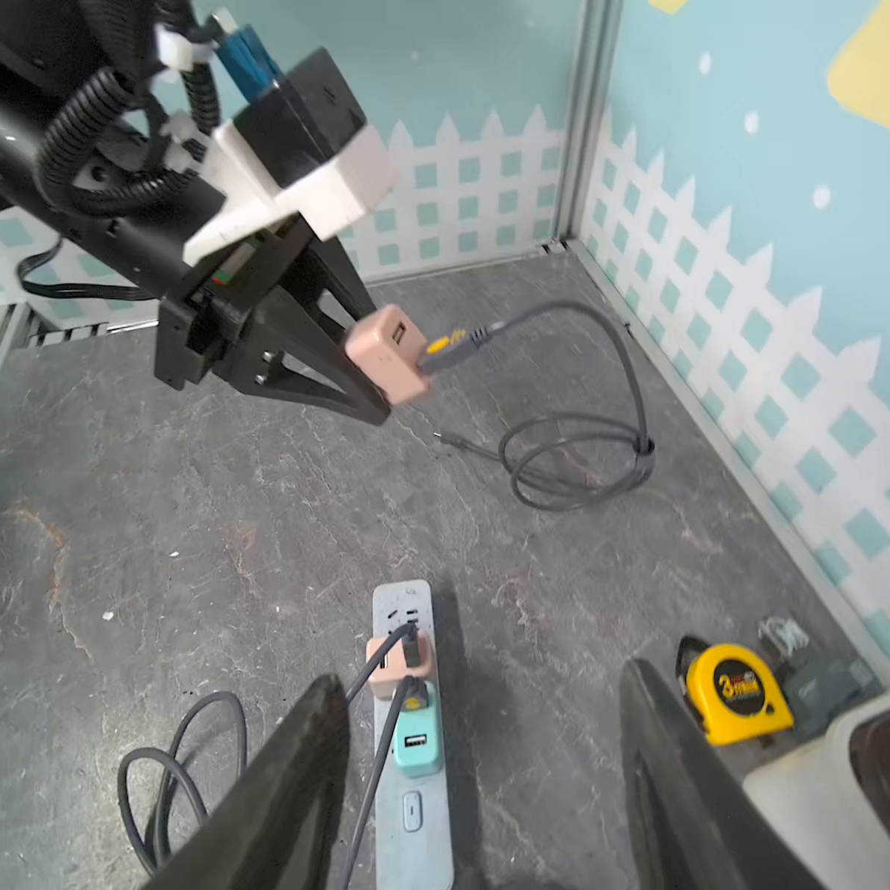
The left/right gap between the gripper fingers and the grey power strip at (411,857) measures 3.6 centimeters left.
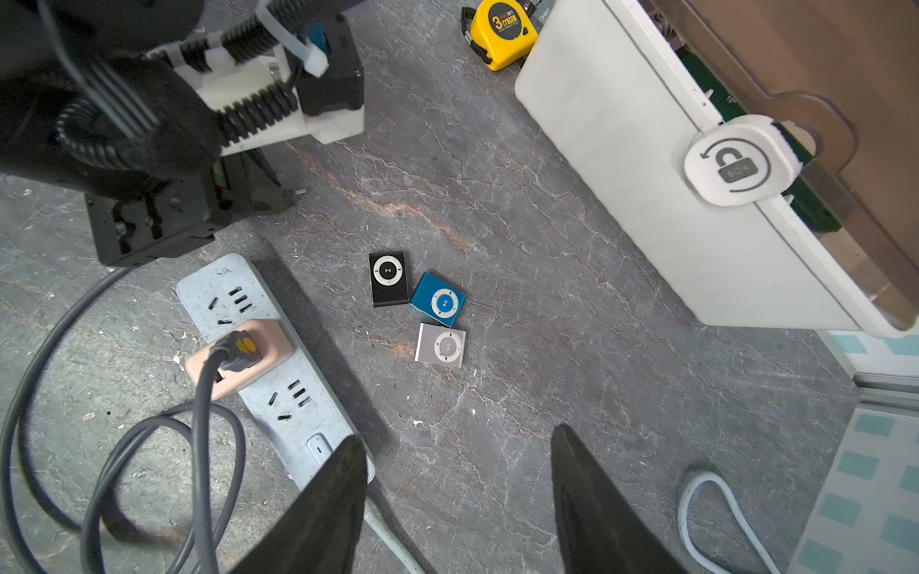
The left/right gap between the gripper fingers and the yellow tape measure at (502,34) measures 4.4 centimeters right.
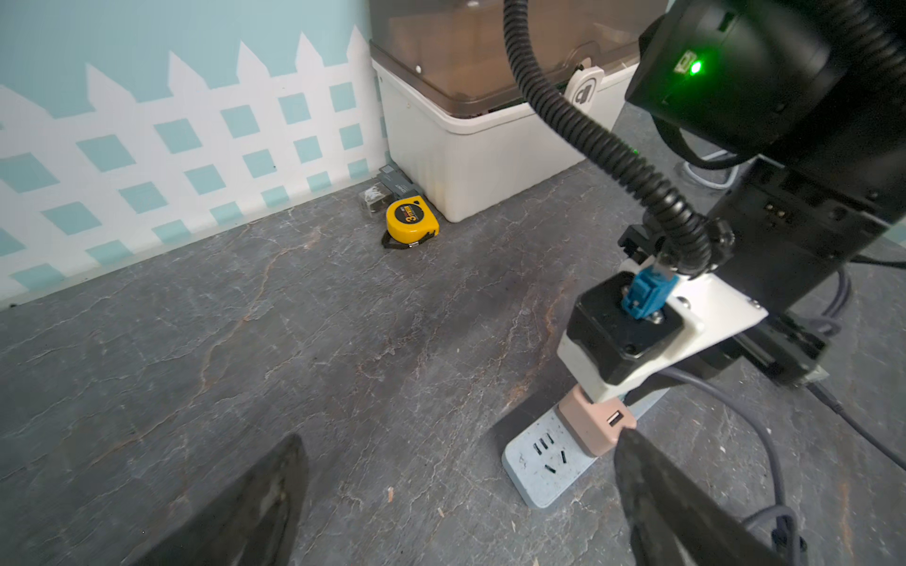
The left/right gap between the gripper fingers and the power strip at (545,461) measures 6.5 centimeters right.
